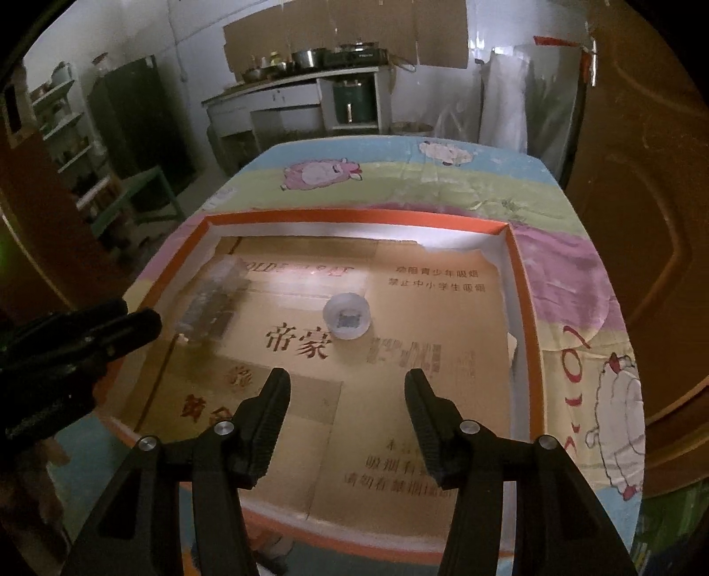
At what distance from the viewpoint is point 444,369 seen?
0.157 metres

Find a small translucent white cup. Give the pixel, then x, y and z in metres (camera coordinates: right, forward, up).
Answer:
(348, 317), at (-0.001, 0.175, -0.009)

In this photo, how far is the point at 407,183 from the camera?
307 mm

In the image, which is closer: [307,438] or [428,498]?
[428,498]

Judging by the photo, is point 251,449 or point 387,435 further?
point 387,435

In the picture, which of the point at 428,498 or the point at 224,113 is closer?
the point at 428,498

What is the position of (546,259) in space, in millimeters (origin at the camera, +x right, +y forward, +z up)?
(186, 208, 41)

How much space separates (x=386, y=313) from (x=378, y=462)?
3.87 inches

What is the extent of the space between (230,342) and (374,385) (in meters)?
0.111

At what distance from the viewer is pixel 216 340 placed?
19.2 cm

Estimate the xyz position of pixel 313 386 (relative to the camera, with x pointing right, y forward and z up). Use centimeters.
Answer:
(-2.2, 16.2, -5.1)

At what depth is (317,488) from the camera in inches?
4.92

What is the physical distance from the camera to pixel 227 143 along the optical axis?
1.609 meters

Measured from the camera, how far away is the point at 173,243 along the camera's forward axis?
0.299 m

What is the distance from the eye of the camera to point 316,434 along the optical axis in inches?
5.68

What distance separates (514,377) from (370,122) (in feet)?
5.383

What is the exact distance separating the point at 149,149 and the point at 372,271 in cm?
269.8

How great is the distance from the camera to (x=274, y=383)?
104 millimetres
